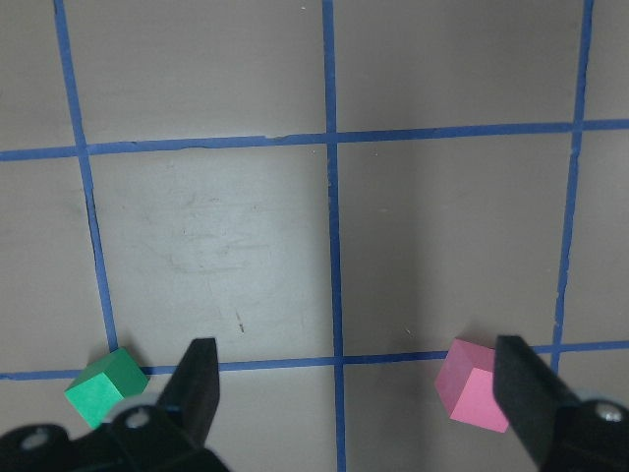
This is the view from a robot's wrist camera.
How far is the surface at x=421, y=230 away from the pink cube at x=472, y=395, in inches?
Estimated: 7 in.

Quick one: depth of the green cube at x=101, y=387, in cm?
Close to 45 cm.

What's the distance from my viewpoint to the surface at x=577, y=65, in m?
0.43 m.

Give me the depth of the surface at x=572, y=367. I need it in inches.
20 in from the camera.

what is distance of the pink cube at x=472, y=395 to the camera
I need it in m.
0.45 m.

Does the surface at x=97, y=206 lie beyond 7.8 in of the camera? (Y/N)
Y

